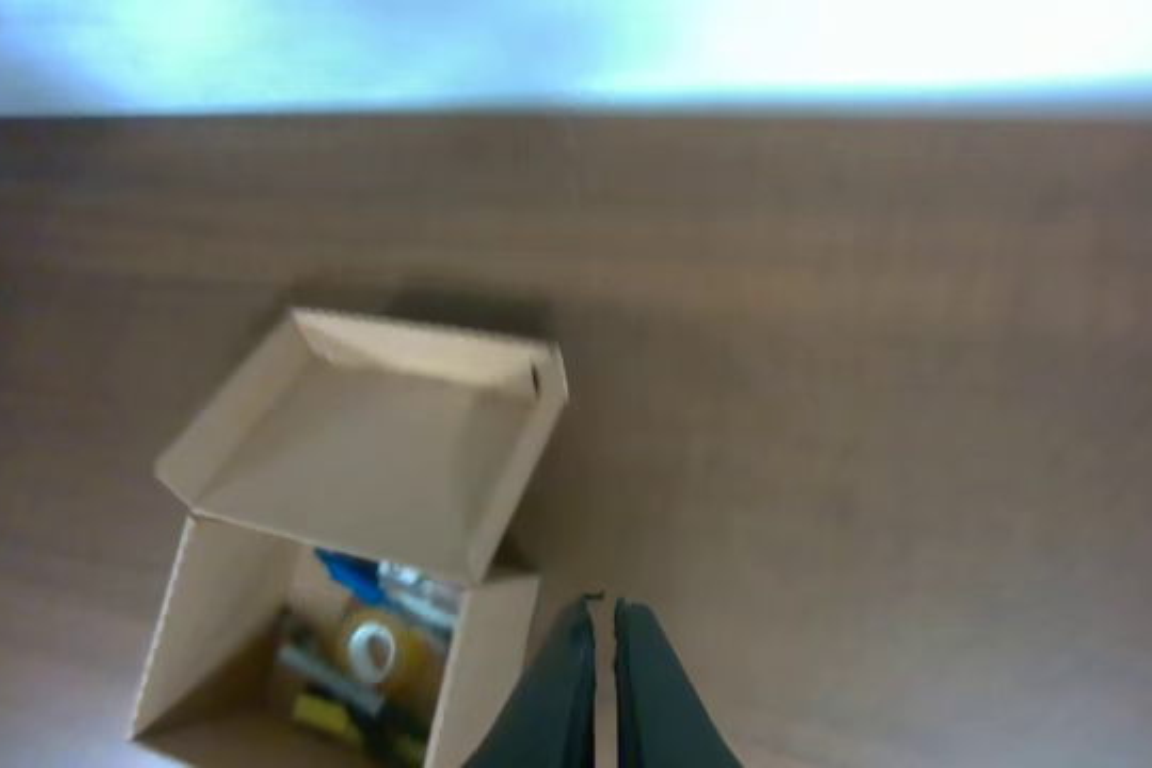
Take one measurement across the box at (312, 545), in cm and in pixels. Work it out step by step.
Real span ≈ 21.0 cm
Edges: (186, 527), (536, 577)
Apparent span = √((536 - 186)² + (577 - 527)²) = 354 px
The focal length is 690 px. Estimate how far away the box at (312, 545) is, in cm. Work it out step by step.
Depth = focal length × real span / apparent span = 690 × 21.0 / 354 = 40.9 cm
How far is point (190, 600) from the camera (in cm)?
41.7
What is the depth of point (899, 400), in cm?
41.2
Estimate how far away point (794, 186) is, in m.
0.46
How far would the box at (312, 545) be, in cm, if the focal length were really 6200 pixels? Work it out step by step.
Depth = focal length × real span / apparent span = 6200 × 21.0 / 354 = 367.8 cm
